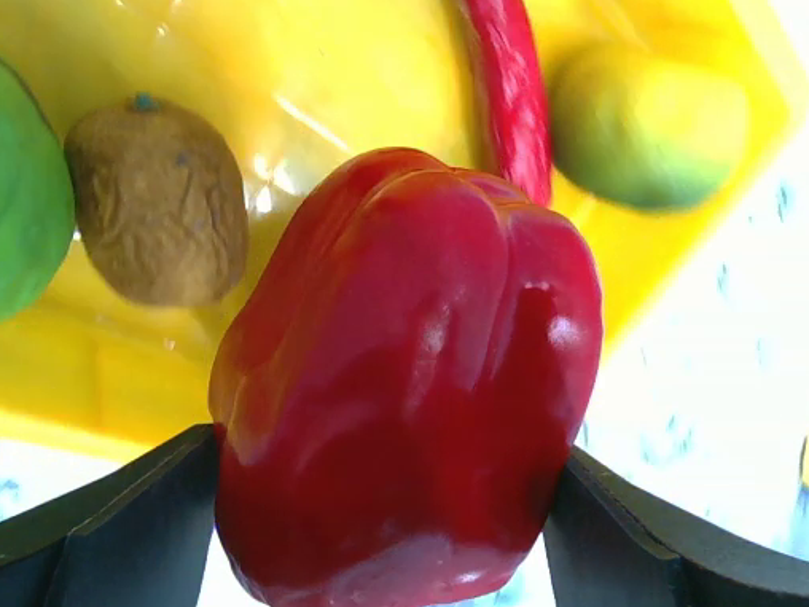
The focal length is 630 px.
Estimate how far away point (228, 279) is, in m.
0.206
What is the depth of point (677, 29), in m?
0.232
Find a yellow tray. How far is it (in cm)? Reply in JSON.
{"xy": [322, 72], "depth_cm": 22.1}
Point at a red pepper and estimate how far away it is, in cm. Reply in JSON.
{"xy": [403, 378], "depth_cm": 9.6}
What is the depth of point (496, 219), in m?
0.099
